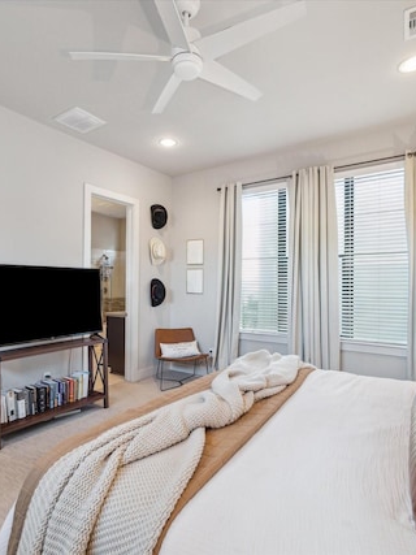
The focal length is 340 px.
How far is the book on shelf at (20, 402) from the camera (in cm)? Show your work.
Edge pixels: (20, 388), (22, 418)
Physical size ≈ 25.3 cm
Size in pixels = √((22 - 20)² + (418 - 388)²) = 30 px
Depth = focal length × physical size / size in pixels = 340 × 25.3 / 30 = 286.7 cm
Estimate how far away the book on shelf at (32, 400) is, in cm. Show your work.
Edge pixels: (30, 385), (33, 415)
Physical size ≈ 25.6 cm
Size in pixels = √((33 - 30)² + (415 - 385)²) = 30 px
Depth = focal length × physical size / size in pixels = 340 × 25.6 / 30 = 290.1 cm
